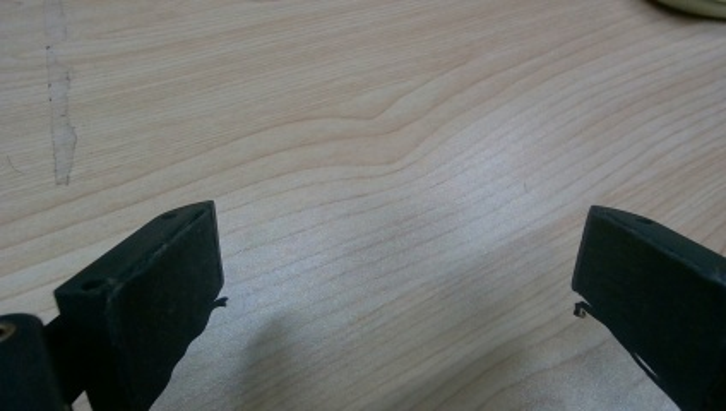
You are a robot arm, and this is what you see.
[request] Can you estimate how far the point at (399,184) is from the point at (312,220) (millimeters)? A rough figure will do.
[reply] 35 mm
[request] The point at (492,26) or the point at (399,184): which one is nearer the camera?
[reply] the point at (399,184)
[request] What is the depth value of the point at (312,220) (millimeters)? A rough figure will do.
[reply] 131 mm
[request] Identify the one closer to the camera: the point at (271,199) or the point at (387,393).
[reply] the point at (387,393)
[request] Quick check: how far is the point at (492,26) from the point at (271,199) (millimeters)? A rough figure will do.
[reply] 148 mm
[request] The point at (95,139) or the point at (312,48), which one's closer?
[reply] the point at (95,139)
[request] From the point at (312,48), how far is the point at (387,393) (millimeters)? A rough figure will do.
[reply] 156 mm
